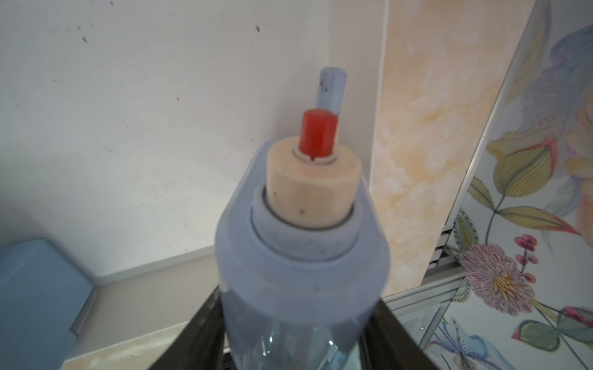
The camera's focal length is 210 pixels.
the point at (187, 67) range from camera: 0.108 m
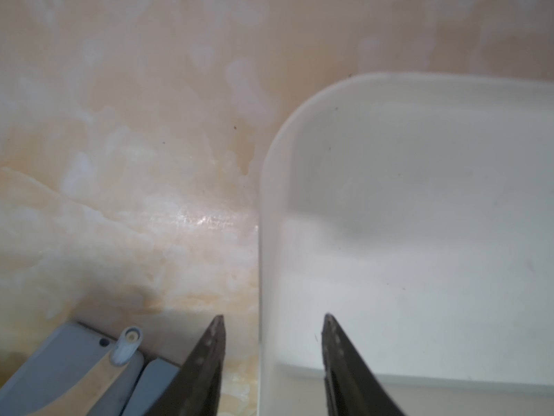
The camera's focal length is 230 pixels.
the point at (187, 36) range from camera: 0.081 m
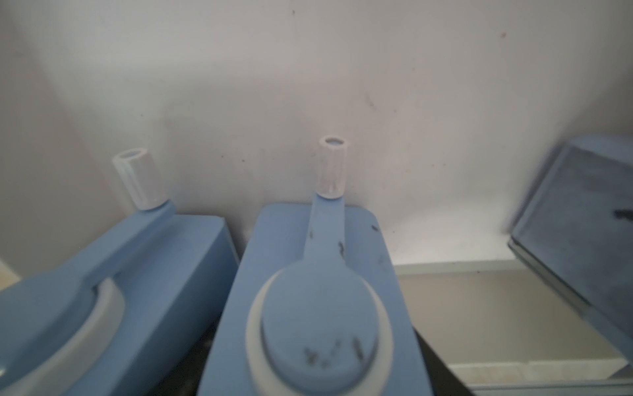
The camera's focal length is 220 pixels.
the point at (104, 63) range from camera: 0.080 m
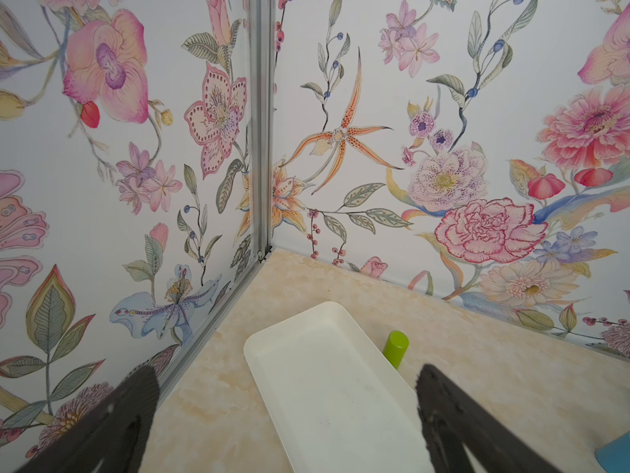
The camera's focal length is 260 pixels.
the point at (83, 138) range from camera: 0.228 m
